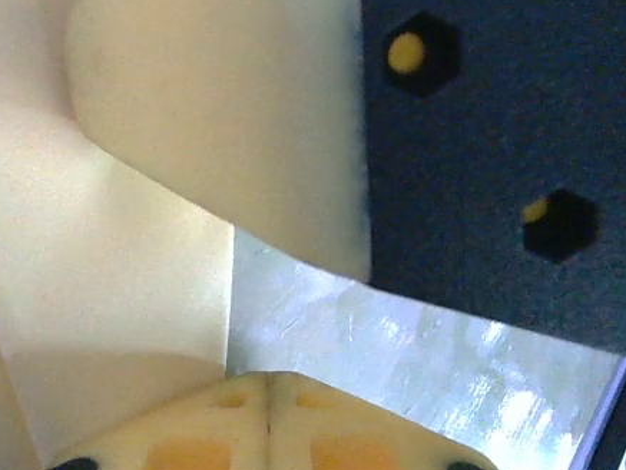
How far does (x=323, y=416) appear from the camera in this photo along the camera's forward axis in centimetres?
7.7

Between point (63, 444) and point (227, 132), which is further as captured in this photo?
point (63, 444)

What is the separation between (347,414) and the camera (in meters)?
0.078

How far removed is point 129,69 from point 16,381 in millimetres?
40

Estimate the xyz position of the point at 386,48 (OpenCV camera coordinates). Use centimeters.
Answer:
(0.5, -1.3, 4.0)

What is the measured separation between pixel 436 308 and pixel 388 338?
19 millimetres

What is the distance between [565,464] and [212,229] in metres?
0.214

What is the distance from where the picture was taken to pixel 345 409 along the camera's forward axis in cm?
7.9

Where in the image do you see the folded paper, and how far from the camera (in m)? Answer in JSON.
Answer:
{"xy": [19, 207], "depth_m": 0.062}

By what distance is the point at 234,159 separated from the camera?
0.048 meters

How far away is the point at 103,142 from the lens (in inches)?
2.37

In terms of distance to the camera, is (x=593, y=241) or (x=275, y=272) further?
(x=275, y=272)

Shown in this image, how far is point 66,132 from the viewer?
6.5 centimetres

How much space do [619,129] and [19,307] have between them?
0.063m

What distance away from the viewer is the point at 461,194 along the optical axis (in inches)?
1.70

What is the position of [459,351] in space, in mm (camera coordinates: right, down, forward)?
(37, 30, 152)

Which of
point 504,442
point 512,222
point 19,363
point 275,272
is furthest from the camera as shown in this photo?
point 504,442

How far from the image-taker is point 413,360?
0.444 ft
